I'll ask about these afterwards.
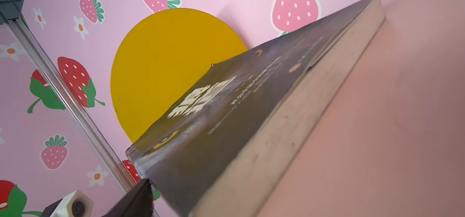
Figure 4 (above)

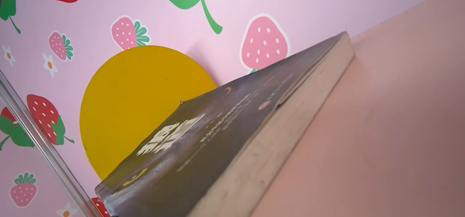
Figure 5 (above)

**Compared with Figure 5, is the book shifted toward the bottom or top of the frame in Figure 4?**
top

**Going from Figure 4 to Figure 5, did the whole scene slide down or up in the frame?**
down

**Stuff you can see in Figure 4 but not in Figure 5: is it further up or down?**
down

